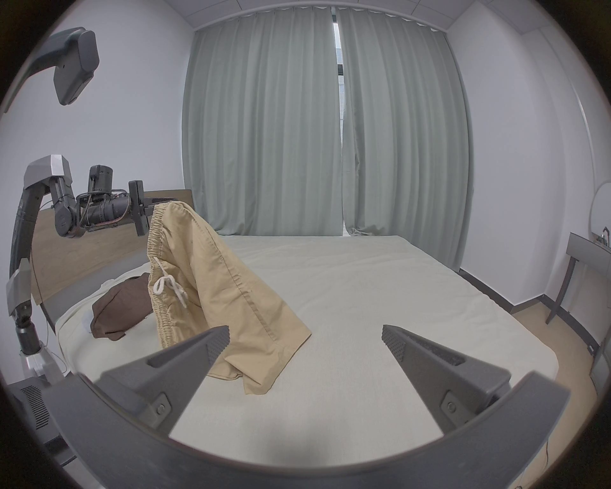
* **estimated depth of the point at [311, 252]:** 1.04 m
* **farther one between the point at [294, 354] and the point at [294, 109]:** The point at [294, 109]
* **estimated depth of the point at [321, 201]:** 1.38 m
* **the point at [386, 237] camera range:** 1.36 m
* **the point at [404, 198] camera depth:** 1.30 m
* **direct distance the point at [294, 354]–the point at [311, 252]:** 0.72 m
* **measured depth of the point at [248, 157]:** 1.29 m
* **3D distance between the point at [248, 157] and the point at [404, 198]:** 1.42 m
